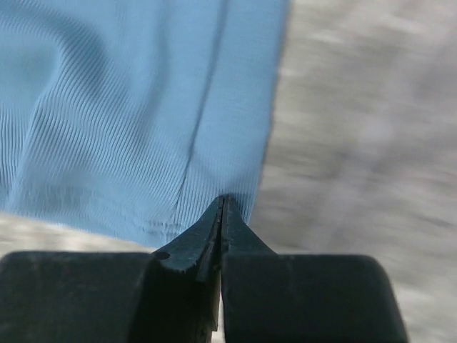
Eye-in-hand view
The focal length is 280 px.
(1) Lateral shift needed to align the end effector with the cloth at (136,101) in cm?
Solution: left by 4.2 cm
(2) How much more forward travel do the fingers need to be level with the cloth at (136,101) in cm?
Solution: 2.9 cm
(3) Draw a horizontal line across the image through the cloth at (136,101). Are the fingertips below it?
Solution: yes
